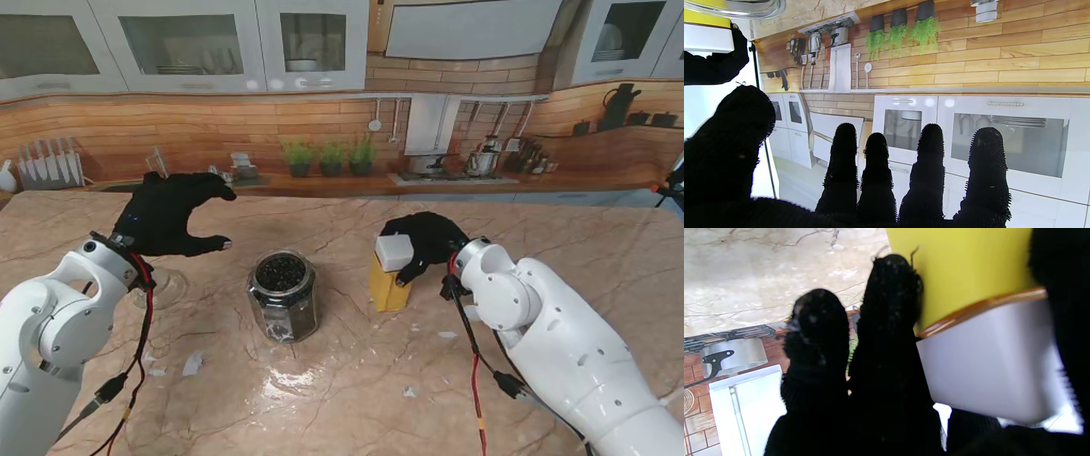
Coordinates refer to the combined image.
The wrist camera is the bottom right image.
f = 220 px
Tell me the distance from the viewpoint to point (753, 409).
39.4cm
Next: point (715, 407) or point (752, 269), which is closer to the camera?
point (752, 269)
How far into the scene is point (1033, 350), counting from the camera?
5.8cm
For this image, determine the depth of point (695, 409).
37.0cm
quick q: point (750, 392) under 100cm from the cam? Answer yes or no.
yes
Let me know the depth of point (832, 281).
26.2cm
